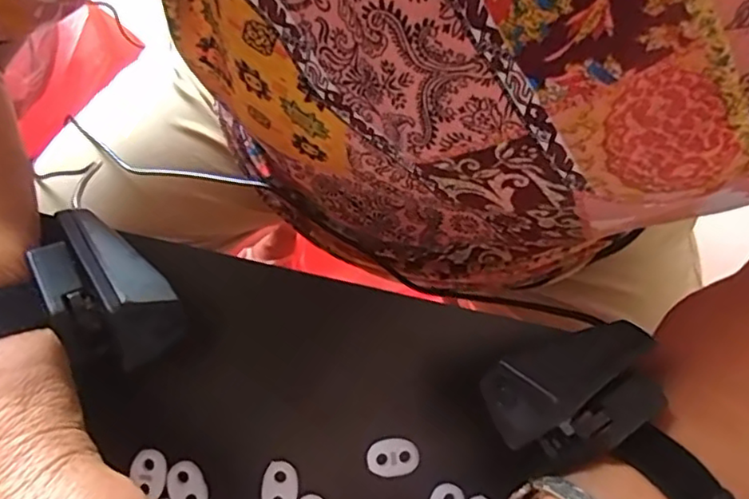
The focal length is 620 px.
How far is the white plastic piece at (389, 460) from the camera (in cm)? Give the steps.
Opposite edges: (366, 458), (419, 458)
Real size ≈ 2.4 cm
Size in pixels = 419 − 366 = 53 px
Depth = focal length × real size / size in pixels = 620 × 2.4 / 53 = 28.1 cm
